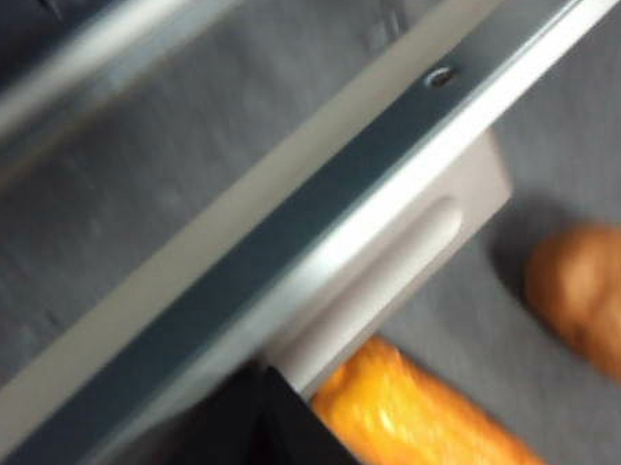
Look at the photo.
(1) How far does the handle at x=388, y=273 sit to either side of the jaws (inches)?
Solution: right 1.1 inches
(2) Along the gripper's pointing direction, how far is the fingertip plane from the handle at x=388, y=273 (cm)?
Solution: 2.1 centimeters
